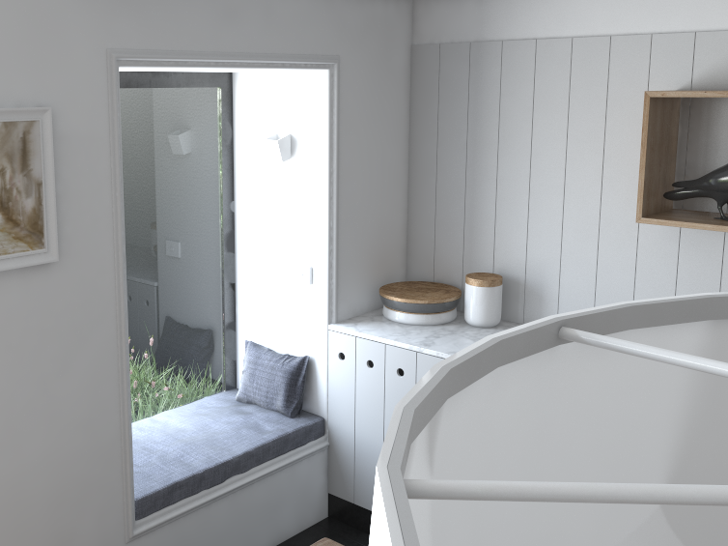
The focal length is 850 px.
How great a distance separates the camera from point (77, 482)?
277 centimetres

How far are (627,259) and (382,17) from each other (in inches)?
56.2

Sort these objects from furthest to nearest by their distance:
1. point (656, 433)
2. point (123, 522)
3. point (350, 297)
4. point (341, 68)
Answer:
point (350, 297) → point (341, 68) → point (123, 522) → point (656, 433)

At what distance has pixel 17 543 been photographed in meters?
2.62

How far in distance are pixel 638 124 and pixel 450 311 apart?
3.53ft

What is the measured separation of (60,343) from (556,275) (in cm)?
202

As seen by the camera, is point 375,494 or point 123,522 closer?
point 375,494

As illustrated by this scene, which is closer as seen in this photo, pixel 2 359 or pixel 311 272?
pixel 2 359

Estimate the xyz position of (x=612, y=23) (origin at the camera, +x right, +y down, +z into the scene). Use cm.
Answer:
(94, -95, 331)

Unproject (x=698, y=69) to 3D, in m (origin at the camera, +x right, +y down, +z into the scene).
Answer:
(1.19, -0.73, 3.14)

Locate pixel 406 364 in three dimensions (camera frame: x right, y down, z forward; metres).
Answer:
(0.17, 0.36, 3.46)

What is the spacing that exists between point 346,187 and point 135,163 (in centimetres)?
90

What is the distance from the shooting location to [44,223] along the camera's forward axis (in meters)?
2.50

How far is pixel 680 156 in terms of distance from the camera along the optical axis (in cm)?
324

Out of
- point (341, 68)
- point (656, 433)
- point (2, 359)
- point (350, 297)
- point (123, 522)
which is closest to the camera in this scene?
point (656, 433)

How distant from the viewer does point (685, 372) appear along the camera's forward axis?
393mm

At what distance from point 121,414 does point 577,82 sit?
2.14 m

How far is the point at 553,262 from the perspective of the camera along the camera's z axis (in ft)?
11.9

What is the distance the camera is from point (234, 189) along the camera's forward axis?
3.93 metres

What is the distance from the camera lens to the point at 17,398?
2.55 m

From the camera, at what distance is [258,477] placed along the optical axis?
3456 mm

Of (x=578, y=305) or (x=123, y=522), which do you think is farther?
(x=578, y=305)

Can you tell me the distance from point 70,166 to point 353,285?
1.54 meters
